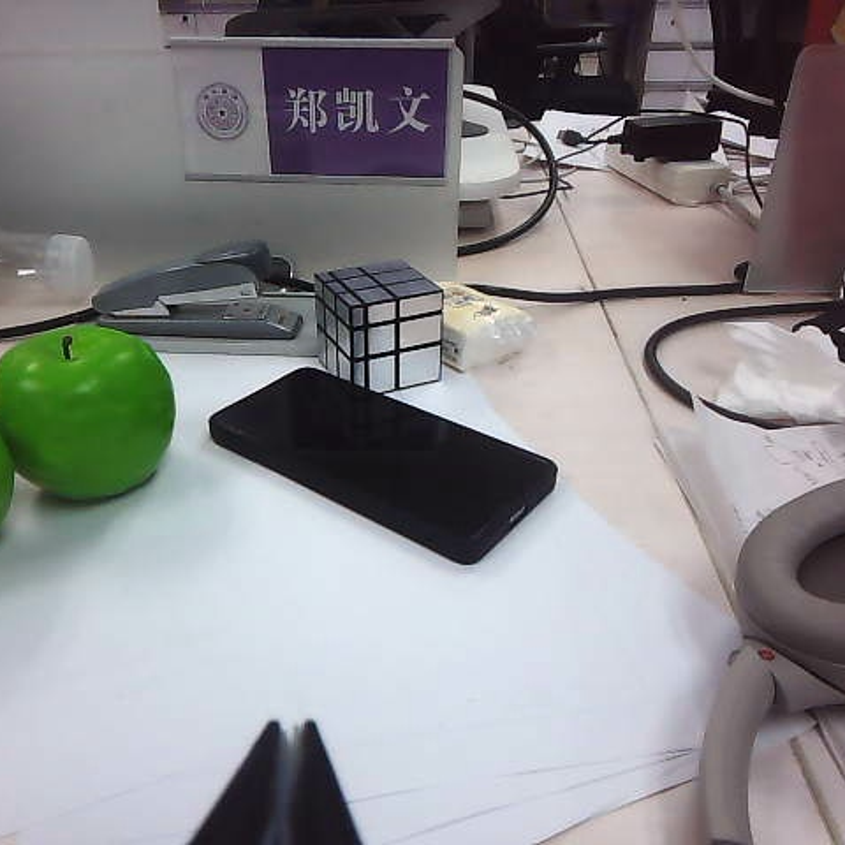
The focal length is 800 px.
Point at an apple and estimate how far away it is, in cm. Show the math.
Pixel: (81, 395)
Endpoints: (67, 327), (98, 497)
Size in pixels = sqrt((98 - 67)^2 + (497 - 327)^2) = 173 px
True size: about 7.8 cm
Depth = focal length * true size / size in pixels = 800 * 7.8 / 173 = 36.1 cm
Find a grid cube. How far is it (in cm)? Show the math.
Pixel: (379, 312)
Endpoints: (319, 333), (440, 321)
Size in pixels = sqrt((440 - 319)^2 + (333 - 321)^2) = 122 px
True size: about 7.2 cm
Depth = focal length * true size / size in pixels = 800 * 7.2 / 122 = 47.2 cm
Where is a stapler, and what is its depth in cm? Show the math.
Pixel: (206, 294)
Endpoints: (197, 256), (197, 337)
Size in pixels = 337 - 256 = 81 px
True size: about 5.2 cm
Depth = focal length * true size / size in pixels = 800 * 5.2 / 81 = 51.4 cm
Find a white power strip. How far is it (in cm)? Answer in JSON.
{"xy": [689, 183], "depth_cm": 75.5}
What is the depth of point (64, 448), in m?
0.34
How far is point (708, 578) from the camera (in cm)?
32.4
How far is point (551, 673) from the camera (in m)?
0.28
